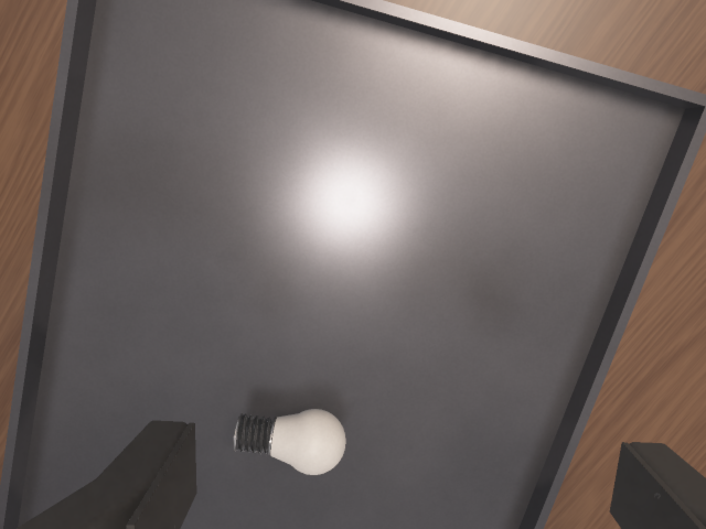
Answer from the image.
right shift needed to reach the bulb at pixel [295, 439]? no
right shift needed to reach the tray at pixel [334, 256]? no
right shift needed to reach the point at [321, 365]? no
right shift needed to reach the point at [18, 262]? no
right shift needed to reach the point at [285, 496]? no
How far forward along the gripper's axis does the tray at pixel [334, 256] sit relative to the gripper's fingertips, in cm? 6.1 centimetres in the pointing direction.
